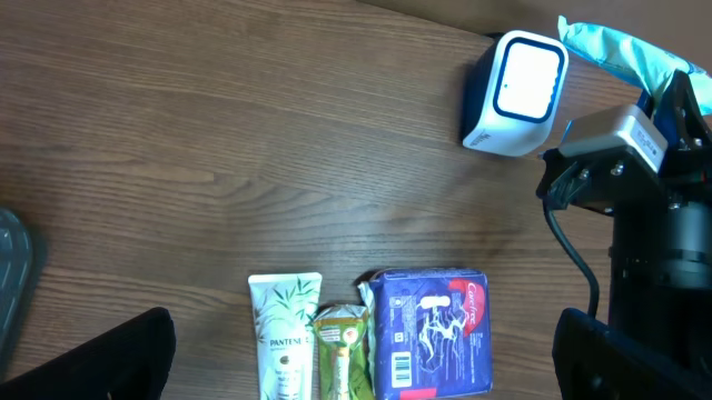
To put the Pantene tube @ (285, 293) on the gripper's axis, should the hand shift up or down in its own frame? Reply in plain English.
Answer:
In the tool frame, pointing straight at the Pantene tube @ (285, 293) requires the gripper to move down.
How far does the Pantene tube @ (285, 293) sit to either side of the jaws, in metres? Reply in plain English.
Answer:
The side-to-side move that centers the gripper on the Pantene tube @ (285, 293) is 0.076 metres to the left.
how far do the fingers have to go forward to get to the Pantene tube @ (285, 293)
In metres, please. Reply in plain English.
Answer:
Along where the gripper points, the separation between its tips and the Pantene tube @ (285, 293) is 0.226 metres.
